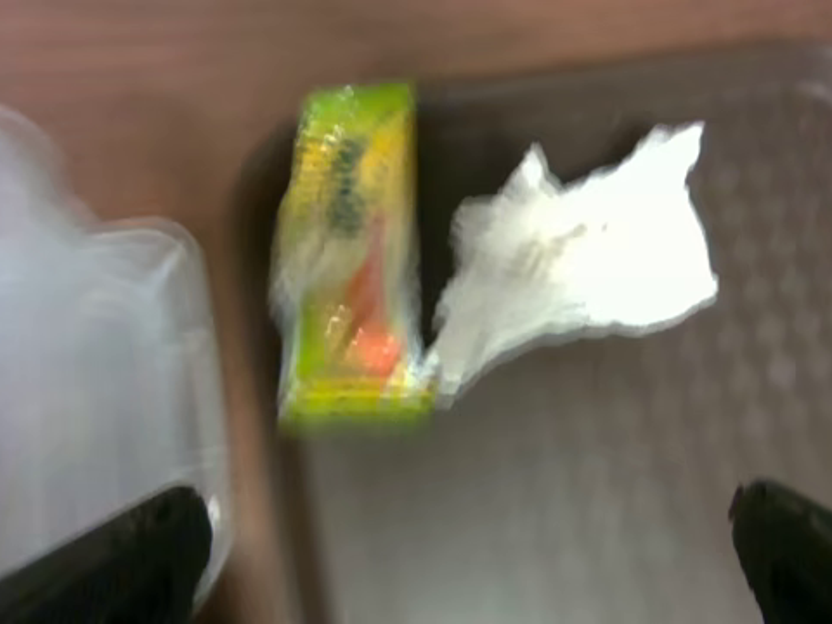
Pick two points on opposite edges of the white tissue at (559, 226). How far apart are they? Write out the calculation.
Actual span ~ 7.7 cm
Endpoints: (533, 148), (596, 336)
Apparent span = sqrt((596 - 533)**2 + (336 - 148)**2) = 198 px
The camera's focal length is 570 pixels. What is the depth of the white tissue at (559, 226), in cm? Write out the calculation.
Depth = focal length * actual span / apparent span = 570 * 7.7 / 198 = 22.2 cm
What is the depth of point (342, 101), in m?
0.208
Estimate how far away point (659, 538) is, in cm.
21.2
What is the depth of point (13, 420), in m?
0.199
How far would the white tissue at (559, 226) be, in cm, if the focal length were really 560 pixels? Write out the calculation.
Depth = focal length * actual span / apparent span = 560 * 7.7 / 198 = 21.8 cm
